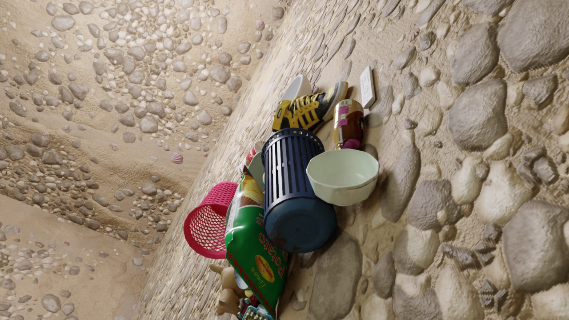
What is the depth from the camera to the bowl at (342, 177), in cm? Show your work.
Edges: (306, 173), (378, 173)
Physical size across the line of sight ~ 11.8 cm
Apparent size = 378 - 306 = 72 px
Focal length ~ 410 px
Distance from the camera = focal length * physical size / apparent size = 410 * 11.8 / 72 = 67.2 cm
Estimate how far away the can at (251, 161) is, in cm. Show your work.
Edges: (258, 141), (258, 182)
Physical size across the line of sight ~ 12.9 cm
Apparent size = 182 - 141 = 41 px
Distance from the camera = focal length * physical size / apparent size = 410 * 12.9 / 41 = 129.0 cm
